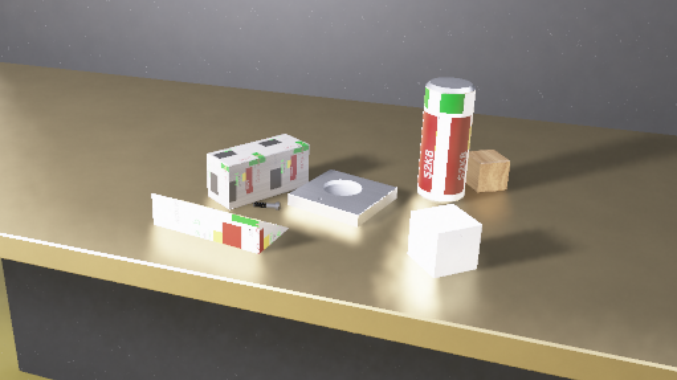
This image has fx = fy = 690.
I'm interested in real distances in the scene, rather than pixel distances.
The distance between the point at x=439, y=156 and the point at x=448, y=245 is 155 mm.
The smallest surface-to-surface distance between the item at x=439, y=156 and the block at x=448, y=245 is 94 mm.
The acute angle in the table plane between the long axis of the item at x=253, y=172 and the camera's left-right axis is 41 deg.
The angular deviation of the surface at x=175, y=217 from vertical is 0 deg.
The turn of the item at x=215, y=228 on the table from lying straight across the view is 24 deg.
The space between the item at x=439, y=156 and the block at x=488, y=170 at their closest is 18 mm.
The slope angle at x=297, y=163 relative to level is 90 deg.
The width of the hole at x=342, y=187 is 44 mm.
